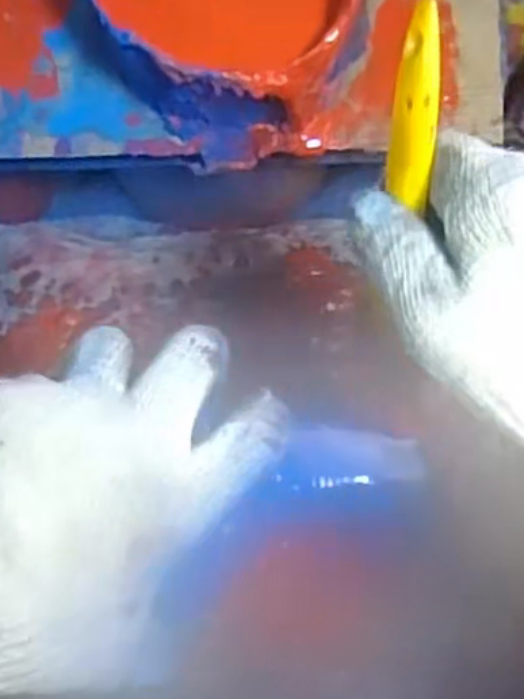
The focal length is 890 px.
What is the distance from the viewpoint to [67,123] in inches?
21.25

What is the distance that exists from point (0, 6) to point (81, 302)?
0.841 ft

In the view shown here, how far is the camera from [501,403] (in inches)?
10.78

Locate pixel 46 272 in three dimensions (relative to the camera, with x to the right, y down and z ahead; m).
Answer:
(-0.179, -0.063, 0.740)

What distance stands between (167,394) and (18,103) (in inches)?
12.69

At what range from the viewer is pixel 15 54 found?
1.767ft

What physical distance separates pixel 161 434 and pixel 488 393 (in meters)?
0.10

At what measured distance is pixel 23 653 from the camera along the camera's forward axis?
260mm

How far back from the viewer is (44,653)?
0.26 m

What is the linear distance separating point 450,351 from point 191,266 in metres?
0.49

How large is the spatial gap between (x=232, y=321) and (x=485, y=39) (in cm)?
31.8

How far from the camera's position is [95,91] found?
54.0 cm

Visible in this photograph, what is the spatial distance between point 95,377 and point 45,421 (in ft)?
0.08

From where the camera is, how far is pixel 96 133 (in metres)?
0.54

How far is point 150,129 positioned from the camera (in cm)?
53.9

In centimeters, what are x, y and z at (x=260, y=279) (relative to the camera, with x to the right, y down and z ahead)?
(-0.1, -5.7, 73.4)

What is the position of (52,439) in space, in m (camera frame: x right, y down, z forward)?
(-0.064, 0.028, 0.271)

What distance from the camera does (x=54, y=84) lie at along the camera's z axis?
540mm
